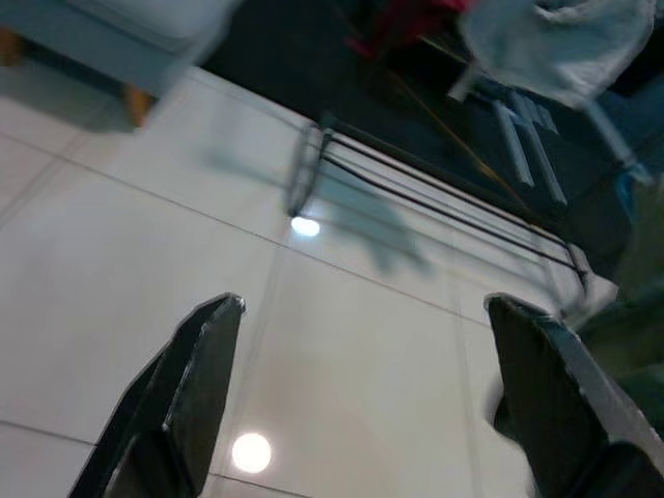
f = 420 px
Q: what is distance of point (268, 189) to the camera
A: 1197 millimeters from the camera.
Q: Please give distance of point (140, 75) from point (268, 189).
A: Looks like 418 millimeters.
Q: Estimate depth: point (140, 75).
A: Around 960 millimeters.
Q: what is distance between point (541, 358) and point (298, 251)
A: Close to 1028 millimeters.
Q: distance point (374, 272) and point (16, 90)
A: It comes to 1006 millimeters.
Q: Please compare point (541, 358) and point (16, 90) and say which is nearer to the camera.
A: Point (541, 358).
